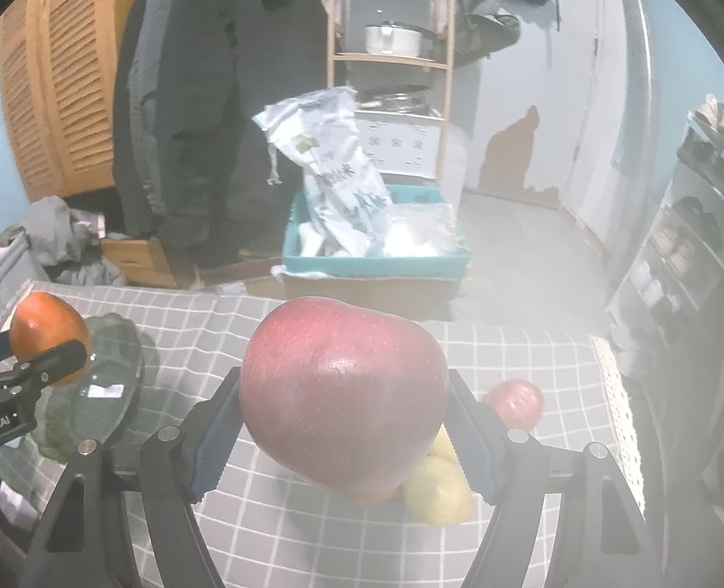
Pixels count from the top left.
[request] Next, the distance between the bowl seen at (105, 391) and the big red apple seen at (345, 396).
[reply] 43.4 cm.
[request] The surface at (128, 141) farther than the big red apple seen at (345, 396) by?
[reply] 40.3 cm.
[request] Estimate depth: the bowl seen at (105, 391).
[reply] 30.0 cm.
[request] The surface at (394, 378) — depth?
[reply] 7.8 cm.
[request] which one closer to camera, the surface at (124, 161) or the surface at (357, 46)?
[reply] The surface at (124, 161).
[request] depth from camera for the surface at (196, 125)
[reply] 45.3 cm.
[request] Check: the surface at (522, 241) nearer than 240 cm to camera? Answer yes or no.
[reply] Yes.
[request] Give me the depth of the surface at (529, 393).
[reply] 28.2 cm.
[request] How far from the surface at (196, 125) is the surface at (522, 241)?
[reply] 133.3 cm.
